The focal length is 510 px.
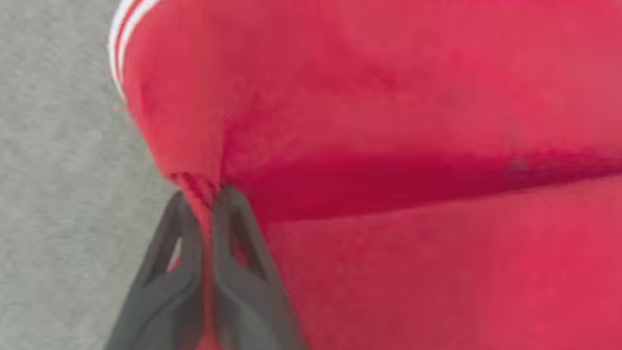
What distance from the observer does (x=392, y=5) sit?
15.1 centimetres

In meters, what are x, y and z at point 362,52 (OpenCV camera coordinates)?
(0.014, -0.035, 0.149)

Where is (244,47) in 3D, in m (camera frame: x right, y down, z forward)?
(-0.019, -0.037, 0.144)

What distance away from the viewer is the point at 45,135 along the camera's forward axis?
16.9 cm

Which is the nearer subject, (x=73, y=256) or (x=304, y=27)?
(x=304, y=27)

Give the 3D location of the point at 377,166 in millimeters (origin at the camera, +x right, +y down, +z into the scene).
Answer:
(17, -3, 141)

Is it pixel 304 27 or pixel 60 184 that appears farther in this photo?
pixel 60 184

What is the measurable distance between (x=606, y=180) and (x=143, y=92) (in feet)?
0.432

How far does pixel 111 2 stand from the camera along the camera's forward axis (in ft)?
0.549

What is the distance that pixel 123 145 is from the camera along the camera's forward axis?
0.167 metres

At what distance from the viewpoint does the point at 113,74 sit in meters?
0.166

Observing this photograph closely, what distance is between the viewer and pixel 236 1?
0.145 metres

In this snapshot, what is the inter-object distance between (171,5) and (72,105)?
0.053 m

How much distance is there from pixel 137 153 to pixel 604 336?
0.144 meters

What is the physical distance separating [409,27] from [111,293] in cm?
12.9

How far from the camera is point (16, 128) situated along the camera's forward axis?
17.0 cm

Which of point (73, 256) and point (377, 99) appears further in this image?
point (73, 256)

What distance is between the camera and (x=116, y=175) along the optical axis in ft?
0.550

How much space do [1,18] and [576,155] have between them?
19.5cm

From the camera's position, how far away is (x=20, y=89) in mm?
170

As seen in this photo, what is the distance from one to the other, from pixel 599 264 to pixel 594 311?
12 mm
